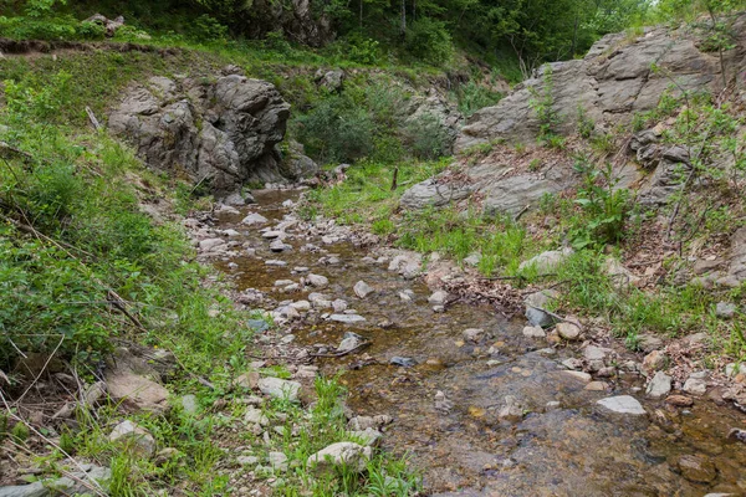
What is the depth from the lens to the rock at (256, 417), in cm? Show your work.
Edge pixels: (244, 414), (269, 422)
Actual size across the view ≈ 19.3 cm
Size in pixels = √((269 - 244)² + (422 - 414)²) = 26 px
Focal length ≈ 440 px
Distance = focal length · actual size / size in pixels = 440 · 19.3 / 26 = 326.6 cm
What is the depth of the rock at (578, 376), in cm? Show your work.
Edge pixels: (563, 370), (590, 381)
Actual size across the view ≈ 27.6 cm
Size in pixels = √((590 - 563)² + (381 - 370)²) = 29 px
Distance = focal length · actual size / size in pixels = 440 · 27.6 / 29 = 418.8 cm
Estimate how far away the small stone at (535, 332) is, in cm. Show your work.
Edge pixels: (522, 331), (545, 332)
Actual size across the view ≈ 26.0 cm
Size in pixels = √((545 - 522)² + (332 - 331)²) = 23 px
Distance = focal length · actual size / size in pixels = 440 · 26.0 / 23 = 497.4 cm
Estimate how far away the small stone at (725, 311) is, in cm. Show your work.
Edge pixels: (715, 310), (736, 310)
Actual size across the view ≈ 21.4 cm
Size in pixels = 736 - 715 = 21 px
Distance = focal length · actual size / size in pixels = 440 · 21.4 / 21 = 448.4 cm
